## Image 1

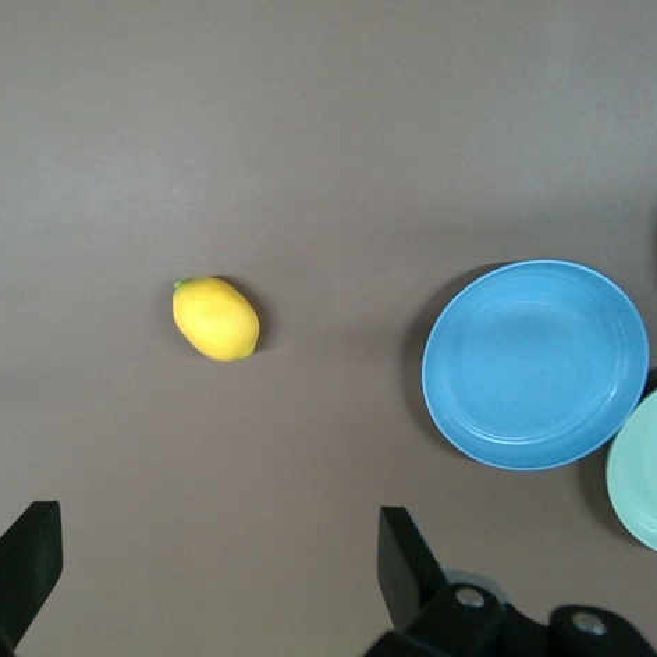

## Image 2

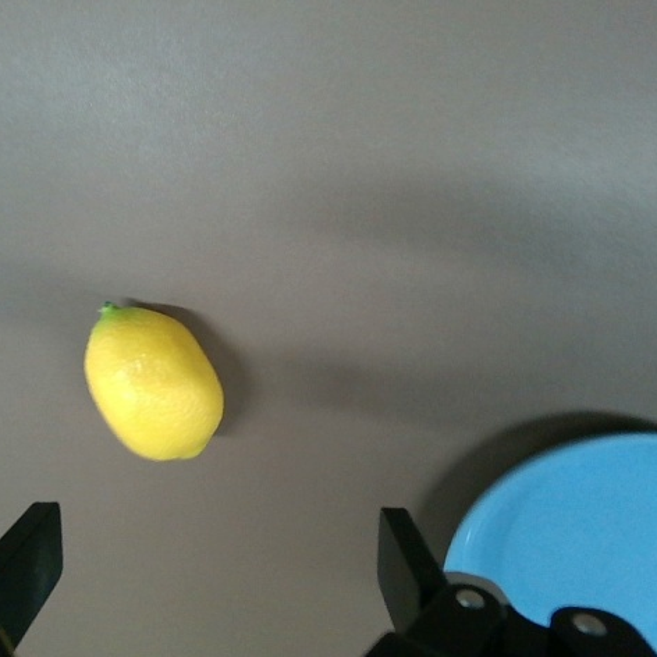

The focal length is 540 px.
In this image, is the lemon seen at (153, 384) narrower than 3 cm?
no
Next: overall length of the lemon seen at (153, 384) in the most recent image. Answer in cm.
approximately 9.1 cm
